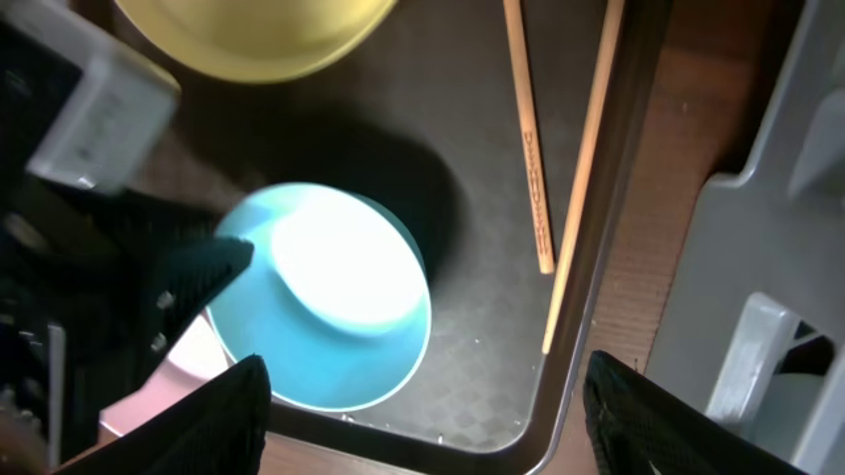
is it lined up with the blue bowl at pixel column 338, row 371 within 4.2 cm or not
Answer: Nope
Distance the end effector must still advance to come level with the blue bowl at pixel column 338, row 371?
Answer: 10.8 cm ahead.
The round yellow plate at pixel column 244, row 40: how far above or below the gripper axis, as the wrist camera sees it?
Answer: 7.2 cm up.
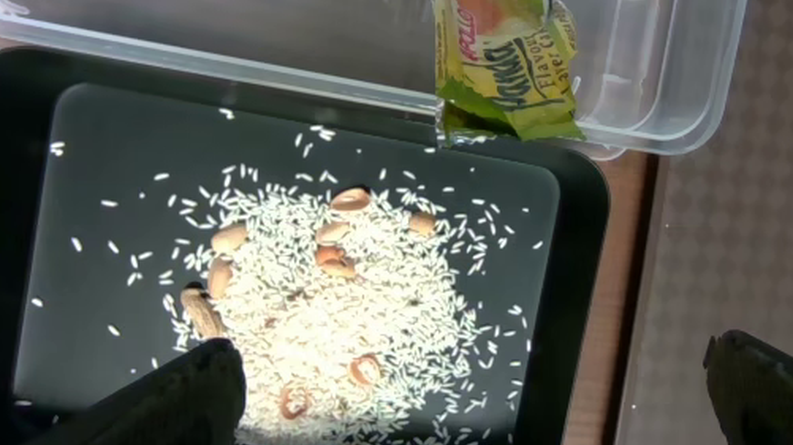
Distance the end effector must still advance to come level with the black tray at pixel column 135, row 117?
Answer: 15.6 cm ahead.
